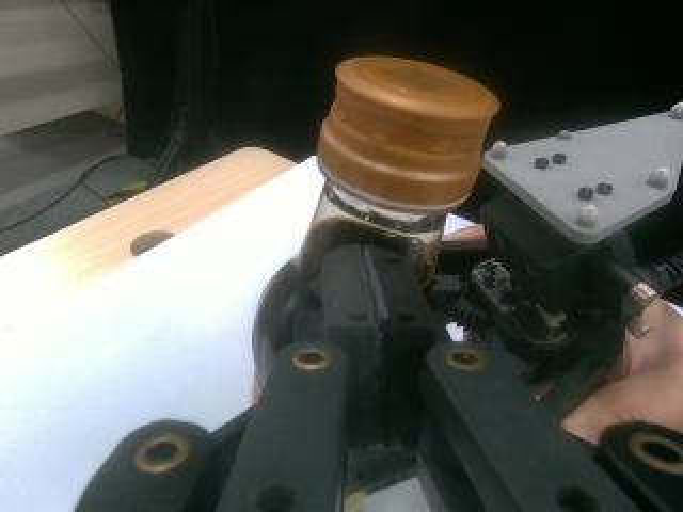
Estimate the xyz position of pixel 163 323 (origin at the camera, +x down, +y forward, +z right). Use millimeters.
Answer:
(51, 342, -135)

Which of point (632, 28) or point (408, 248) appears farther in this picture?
point (632, 28)

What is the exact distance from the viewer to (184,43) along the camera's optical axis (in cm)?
118.5

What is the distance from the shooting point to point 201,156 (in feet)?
4.72

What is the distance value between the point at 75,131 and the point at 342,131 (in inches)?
82.64

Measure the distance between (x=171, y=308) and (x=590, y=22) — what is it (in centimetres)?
72.6

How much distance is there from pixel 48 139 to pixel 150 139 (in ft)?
1.79

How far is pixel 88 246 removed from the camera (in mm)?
421

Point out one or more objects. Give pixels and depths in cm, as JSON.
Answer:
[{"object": "cap", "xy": [406, 129], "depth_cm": 10.1}]

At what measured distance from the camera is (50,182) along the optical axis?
1537 mm

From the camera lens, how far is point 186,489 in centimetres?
5.1

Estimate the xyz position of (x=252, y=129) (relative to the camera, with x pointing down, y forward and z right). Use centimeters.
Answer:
(-34.6, 125.1, -24.3)

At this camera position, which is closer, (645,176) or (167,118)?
(645,176)

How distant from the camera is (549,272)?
0.492ft

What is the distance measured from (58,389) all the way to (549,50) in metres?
0.80

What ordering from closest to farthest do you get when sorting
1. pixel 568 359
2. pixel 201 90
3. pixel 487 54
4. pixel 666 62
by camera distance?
1. pixel 568 359
2. pixel 666 62
3. pixel 487 54
4. pixel 201 90

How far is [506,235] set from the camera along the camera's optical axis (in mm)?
165

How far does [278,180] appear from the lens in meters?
0.54
